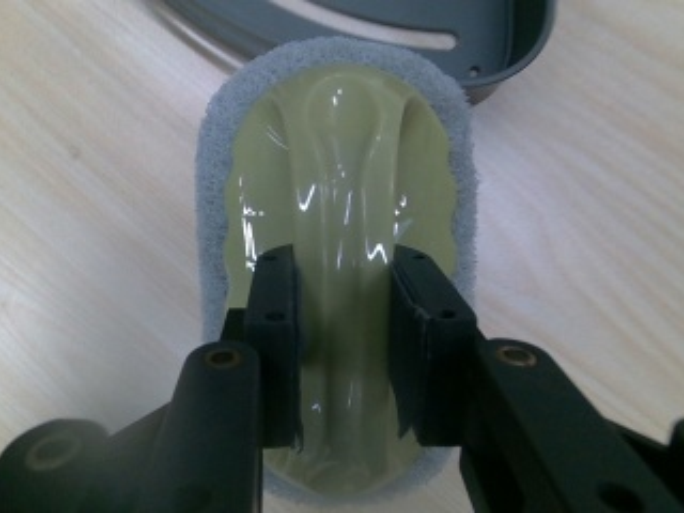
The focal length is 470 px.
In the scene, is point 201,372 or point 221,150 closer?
point 201,372

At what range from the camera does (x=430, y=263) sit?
97 mm

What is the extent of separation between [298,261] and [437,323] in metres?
0.032

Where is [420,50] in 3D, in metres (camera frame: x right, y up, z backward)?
(0.033, 0.090, -0.205)

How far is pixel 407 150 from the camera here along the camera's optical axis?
12.2 centimetres

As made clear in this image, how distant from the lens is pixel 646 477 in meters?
0.052

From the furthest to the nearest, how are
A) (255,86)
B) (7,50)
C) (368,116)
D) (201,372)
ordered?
1. (7,50)
2. (255,86)
3. (368,116)
4. (201,372)

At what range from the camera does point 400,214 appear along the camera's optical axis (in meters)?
0.122

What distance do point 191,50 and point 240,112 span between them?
11.0cm

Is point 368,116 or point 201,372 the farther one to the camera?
point 368,116

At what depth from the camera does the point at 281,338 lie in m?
0.075

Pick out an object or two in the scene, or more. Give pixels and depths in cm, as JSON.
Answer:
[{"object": "scrubber", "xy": [338, 174], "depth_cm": 9.5}]

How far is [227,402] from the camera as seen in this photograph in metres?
0.060

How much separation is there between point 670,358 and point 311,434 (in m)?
0.204

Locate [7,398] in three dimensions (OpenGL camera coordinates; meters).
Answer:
(-0.166, -0.071, -0.214)

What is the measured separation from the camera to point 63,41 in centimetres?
20.3

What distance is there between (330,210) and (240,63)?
0.464 ft

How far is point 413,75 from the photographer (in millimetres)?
140
